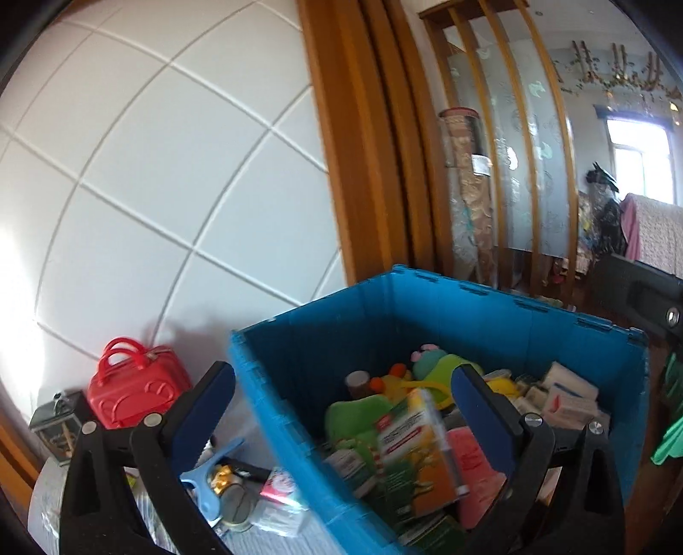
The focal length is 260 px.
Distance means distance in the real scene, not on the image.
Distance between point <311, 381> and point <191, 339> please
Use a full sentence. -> In the real scene, point <311, 381> and point <191, 339> are separated by 0.396 m, point to point.
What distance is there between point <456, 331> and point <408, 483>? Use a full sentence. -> The distance from point <456, 331> to point <408, 483> is 0.335 m.
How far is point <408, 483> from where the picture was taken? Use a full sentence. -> The estimated depth of point <408, 483> from the camera is 0.205 m.
